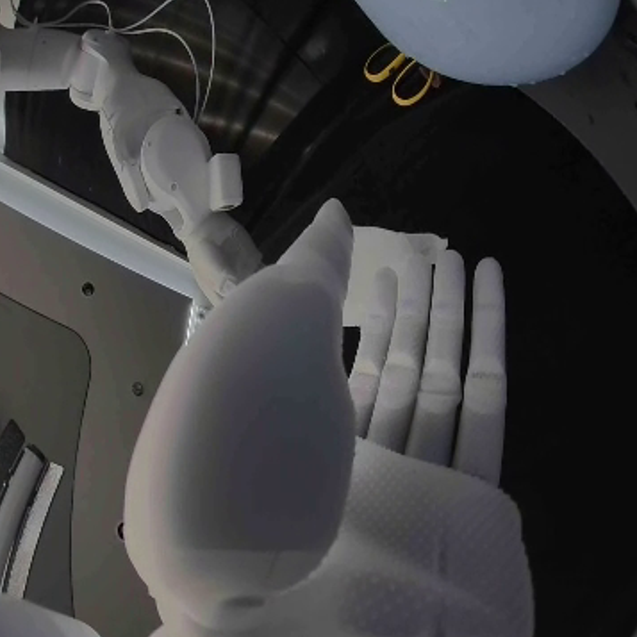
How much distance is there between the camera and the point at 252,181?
48.35 inches

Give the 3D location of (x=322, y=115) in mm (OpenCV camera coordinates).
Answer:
(22, -788, 1017)

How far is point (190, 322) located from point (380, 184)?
126.9cm

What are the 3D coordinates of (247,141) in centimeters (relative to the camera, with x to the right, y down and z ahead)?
(-36.2, -73.0, 108.8)

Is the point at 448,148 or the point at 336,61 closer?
the point at 448,148

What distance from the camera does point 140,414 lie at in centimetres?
101.8

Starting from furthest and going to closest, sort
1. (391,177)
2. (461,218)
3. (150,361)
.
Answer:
(150,361)
(391,177)
(461,218)

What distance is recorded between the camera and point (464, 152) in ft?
1.82

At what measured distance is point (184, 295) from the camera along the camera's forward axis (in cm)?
143.3

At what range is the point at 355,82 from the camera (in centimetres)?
90.6

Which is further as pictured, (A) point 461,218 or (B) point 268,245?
(B) point 268,245

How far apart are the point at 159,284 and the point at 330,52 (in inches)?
55.09

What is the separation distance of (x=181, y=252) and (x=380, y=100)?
1422 mm

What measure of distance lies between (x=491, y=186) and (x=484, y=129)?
0.16m

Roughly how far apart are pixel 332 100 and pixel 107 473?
1.79 meters

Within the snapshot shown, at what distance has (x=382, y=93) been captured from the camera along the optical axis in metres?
0.81

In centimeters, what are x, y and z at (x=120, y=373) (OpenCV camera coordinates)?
(-103.8, 23.0, 100.0)

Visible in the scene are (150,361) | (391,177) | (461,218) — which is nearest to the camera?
(461,218)

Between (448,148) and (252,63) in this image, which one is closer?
(448,148)

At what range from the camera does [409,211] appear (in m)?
0.68

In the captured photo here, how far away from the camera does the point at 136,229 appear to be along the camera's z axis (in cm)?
128.8

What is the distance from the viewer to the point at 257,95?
934 millimetres

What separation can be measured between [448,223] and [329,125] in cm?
77.2
